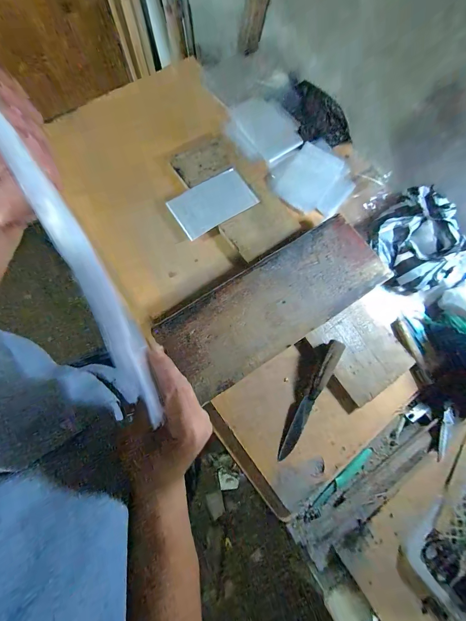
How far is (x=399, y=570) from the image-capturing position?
45.3cm

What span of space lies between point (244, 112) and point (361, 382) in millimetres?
714

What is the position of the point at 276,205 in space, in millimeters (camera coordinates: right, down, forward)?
(105, -253, 656)

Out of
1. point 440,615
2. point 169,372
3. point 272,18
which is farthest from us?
point 272,18

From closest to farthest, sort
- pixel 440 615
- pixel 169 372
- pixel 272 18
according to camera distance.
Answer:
pixel 169 372, pixel 440 615, pixel 272 18

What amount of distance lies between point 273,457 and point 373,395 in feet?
0.751

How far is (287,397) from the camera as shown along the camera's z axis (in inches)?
21.06

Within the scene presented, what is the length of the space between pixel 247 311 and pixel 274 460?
0.940 ft

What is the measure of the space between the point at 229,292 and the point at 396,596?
586 millimetres

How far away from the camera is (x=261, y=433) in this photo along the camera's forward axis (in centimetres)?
51.7

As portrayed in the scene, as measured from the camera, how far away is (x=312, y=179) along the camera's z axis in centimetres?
68.5

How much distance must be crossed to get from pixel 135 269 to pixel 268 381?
364 mm

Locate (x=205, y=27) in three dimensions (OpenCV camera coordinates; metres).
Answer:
(-0.099, -1.027, 0.999)

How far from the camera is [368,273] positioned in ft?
1.843

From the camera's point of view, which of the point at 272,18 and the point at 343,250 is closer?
the point at 343,250

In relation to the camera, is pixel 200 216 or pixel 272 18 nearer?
pixel 200 216

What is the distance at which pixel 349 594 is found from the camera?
1.493ft

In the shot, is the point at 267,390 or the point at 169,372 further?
the point at 267,390

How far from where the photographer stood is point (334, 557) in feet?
1.527

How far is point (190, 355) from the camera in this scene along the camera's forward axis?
0.514 m

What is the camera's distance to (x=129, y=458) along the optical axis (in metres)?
0.270

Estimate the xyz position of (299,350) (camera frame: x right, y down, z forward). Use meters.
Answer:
(0.137, 0.083, 0.555)

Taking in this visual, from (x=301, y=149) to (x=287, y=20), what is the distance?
36.0 cm
